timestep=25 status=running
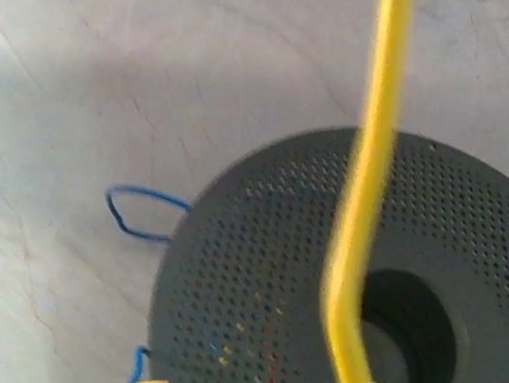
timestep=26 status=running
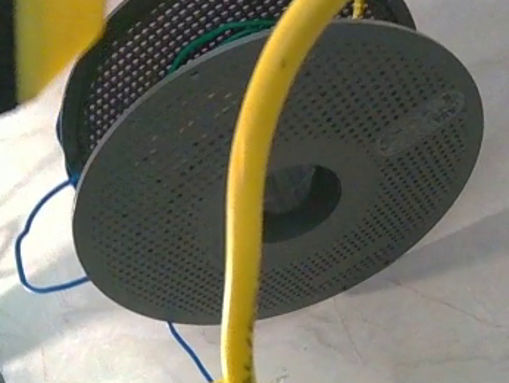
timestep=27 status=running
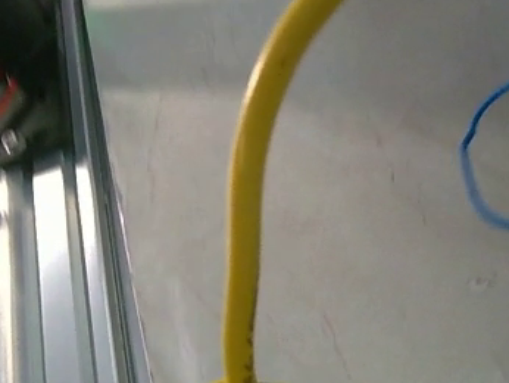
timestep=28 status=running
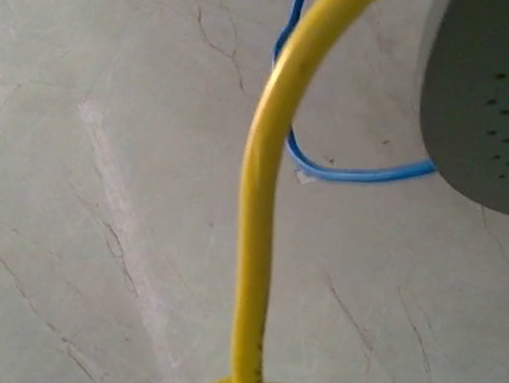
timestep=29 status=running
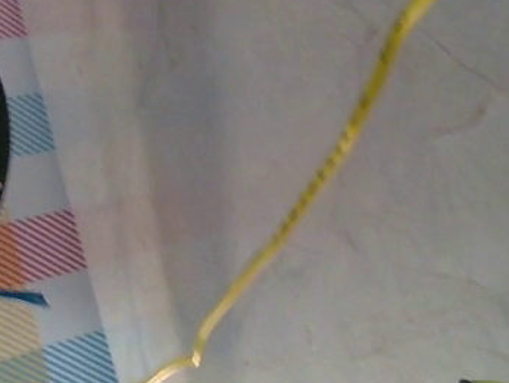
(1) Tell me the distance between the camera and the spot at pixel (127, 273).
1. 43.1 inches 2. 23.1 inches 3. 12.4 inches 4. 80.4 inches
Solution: 2
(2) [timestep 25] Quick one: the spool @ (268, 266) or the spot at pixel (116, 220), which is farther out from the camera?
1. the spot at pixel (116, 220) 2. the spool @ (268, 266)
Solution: 1
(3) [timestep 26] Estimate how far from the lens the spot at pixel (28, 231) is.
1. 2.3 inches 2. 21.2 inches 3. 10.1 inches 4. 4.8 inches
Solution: 2
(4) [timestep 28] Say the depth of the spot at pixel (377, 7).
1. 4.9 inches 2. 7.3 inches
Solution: 2
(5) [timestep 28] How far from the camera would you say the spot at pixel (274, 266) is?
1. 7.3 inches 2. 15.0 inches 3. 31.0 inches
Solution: 1
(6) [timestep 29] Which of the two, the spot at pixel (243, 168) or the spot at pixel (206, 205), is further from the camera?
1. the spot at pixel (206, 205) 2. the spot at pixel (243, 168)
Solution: 1
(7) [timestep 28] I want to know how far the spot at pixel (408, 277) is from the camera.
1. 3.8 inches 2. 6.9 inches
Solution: 2
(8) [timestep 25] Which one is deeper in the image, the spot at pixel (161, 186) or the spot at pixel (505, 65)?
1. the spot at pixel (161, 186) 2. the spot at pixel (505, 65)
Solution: 2
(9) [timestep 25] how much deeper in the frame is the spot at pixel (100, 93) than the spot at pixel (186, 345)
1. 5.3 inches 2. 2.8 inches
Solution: 1
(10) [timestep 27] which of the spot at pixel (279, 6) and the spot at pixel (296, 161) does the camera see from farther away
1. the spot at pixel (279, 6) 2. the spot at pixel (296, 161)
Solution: 1
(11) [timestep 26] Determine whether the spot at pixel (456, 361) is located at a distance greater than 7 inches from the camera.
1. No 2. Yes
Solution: 2
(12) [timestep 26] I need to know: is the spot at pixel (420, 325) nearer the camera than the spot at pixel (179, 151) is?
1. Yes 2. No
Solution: 2
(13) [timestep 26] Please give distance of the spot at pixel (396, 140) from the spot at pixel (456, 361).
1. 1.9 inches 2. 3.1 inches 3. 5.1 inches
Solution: 3
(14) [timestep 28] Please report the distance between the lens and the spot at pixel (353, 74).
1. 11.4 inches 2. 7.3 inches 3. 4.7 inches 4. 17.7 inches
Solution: 2
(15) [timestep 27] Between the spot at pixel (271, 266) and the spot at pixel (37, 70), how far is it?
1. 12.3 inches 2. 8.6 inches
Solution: 2
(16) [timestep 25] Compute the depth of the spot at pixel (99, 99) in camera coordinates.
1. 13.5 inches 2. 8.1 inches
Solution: 1
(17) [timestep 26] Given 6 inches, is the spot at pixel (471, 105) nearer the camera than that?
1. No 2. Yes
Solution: 1
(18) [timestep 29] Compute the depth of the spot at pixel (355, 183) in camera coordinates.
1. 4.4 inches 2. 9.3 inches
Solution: 2
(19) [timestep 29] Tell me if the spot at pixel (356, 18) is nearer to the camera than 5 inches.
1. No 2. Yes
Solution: 1
